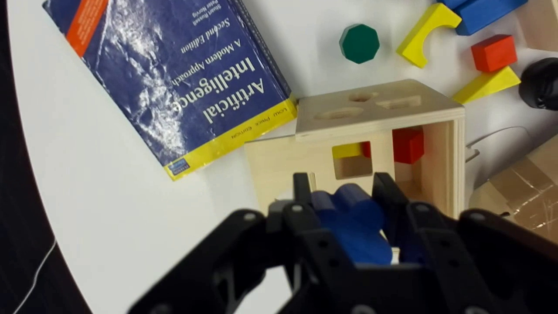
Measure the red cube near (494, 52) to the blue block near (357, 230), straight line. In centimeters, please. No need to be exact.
~31 centimeters
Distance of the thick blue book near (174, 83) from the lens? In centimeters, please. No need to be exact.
37 centimeters or so.
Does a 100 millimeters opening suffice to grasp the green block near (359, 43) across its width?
yes
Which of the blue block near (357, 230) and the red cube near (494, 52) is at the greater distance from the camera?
The red cube, by depth.
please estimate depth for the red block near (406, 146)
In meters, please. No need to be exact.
0.35 meters, roughly.
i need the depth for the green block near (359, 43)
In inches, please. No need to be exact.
13 inches.
